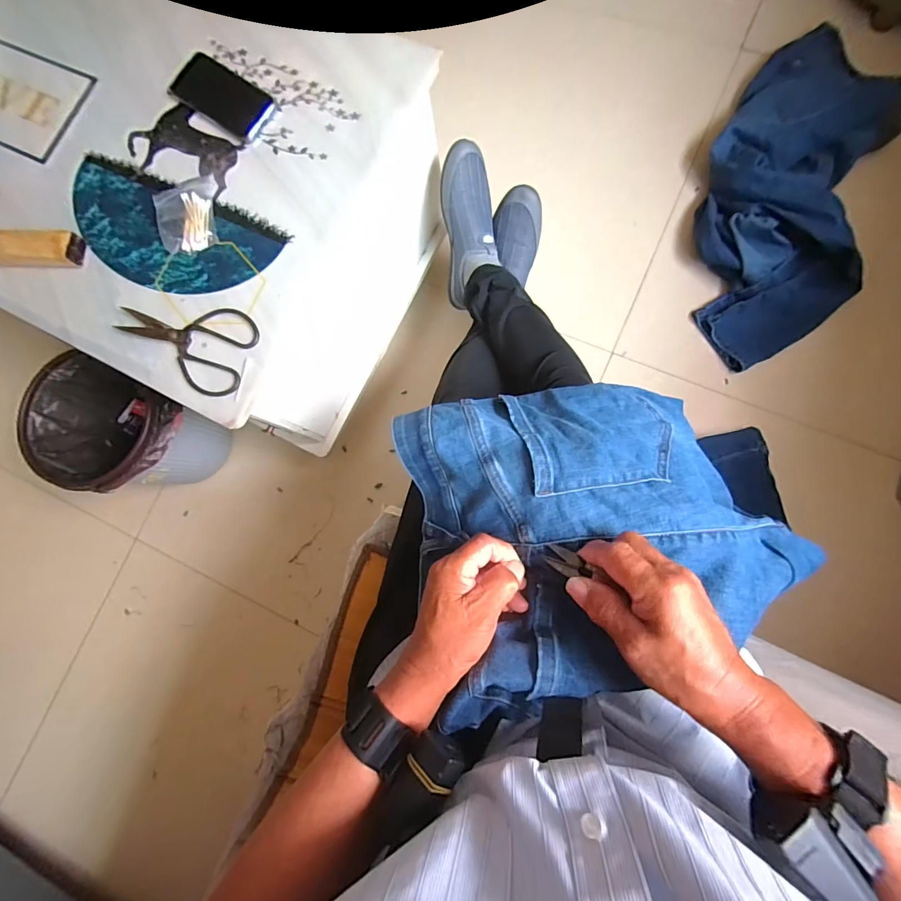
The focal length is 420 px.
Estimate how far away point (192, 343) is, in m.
0.548
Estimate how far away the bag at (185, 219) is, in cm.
58.2
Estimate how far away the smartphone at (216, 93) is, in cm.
61.1
